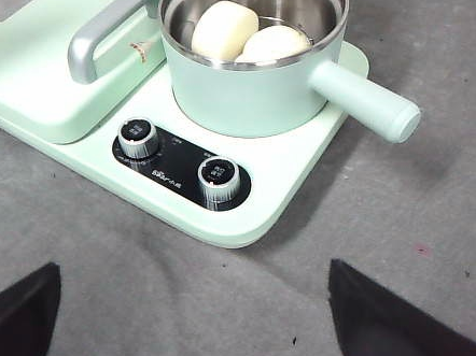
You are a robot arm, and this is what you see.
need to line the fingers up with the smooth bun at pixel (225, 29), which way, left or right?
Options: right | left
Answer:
right
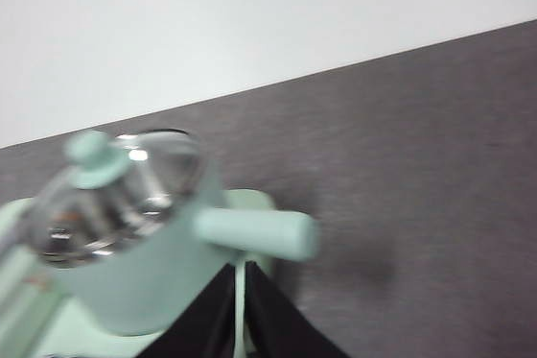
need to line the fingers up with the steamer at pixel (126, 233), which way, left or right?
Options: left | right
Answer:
left
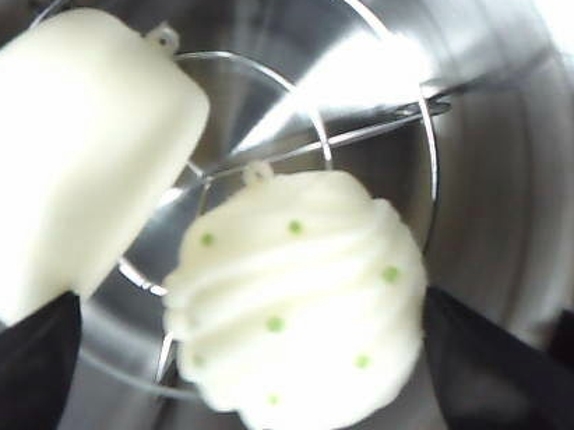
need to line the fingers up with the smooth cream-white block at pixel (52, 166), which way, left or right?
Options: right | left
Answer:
left
